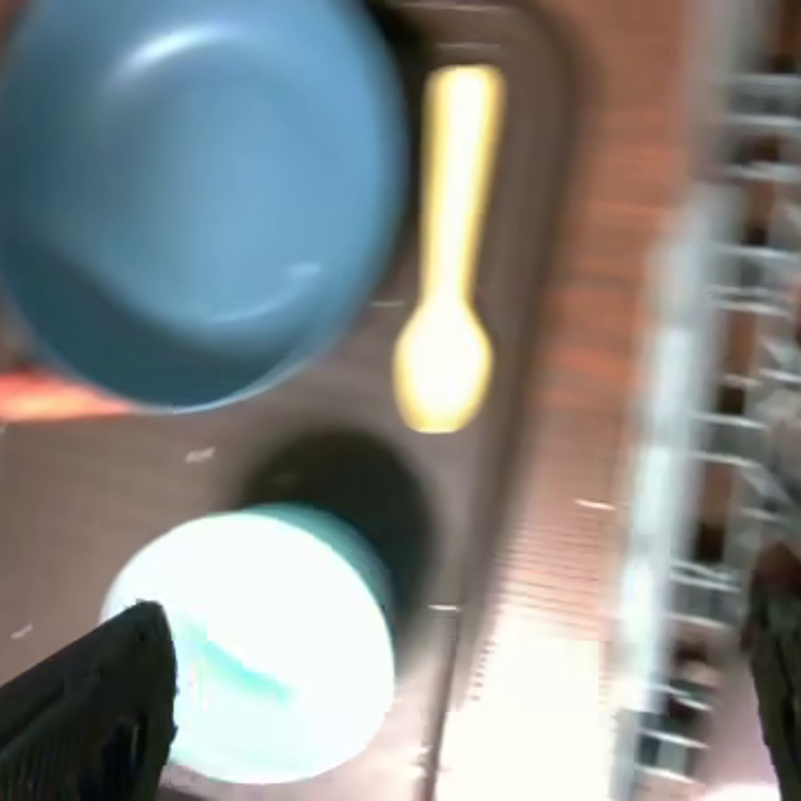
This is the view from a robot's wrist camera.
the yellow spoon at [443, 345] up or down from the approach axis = down
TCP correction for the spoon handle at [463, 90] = 5 millimetres right, 62 millimetres up
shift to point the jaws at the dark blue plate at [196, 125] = 124 millimetres left, 46 millimetres up
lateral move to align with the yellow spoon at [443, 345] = 4 millimetres left
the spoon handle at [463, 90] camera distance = 315 millimetres
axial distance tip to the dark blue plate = 298 millimetres
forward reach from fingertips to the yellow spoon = 230 millimetres
